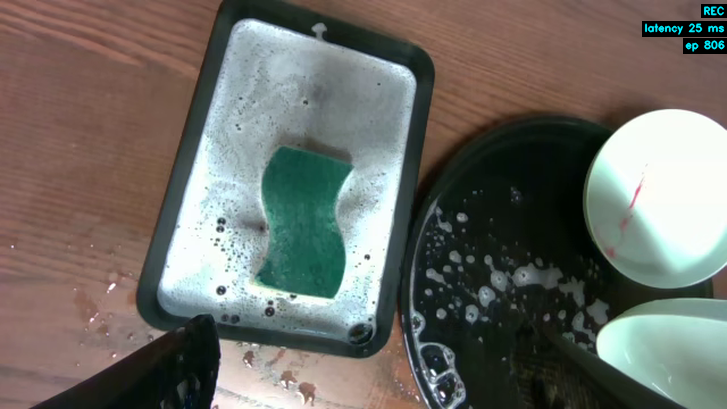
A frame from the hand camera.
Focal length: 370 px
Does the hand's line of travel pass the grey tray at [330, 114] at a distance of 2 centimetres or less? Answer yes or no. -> No
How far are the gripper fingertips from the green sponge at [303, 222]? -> Approximately 20.2 centimetres
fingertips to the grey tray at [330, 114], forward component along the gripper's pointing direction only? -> Approximately 26.3 centimetres
